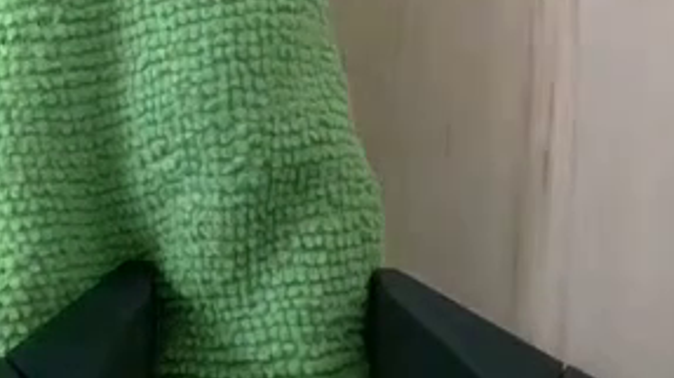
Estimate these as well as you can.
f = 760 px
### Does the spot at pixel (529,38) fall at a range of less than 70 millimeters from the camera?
no

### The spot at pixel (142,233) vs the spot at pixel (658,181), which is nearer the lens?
the spot at pixel (142,233)

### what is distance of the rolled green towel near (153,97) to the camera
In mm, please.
92 millimeters

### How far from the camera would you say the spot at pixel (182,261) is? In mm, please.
93 millimeters

